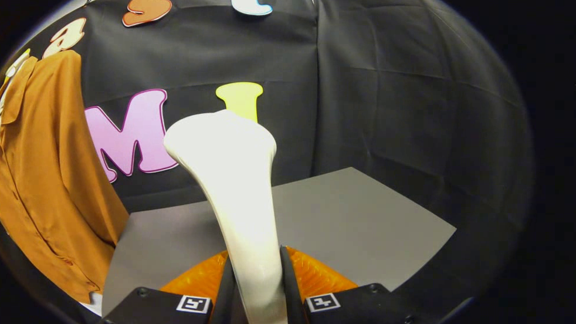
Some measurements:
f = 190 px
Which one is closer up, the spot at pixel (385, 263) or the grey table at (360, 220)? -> the spot at pixel (385, 263)
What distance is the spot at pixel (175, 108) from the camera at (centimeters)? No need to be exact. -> 54 centimeters
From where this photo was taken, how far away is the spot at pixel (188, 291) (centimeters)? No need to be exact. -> 7 centimeters
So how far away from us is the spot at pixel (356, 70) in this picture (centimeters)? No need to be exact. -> 72 centimeters
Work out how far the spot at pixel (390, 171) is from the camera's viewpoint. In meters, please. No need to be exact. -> 0.74 meters
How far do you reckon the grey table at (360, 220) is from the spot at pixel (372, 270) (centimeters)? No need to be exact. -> 10 centimeters
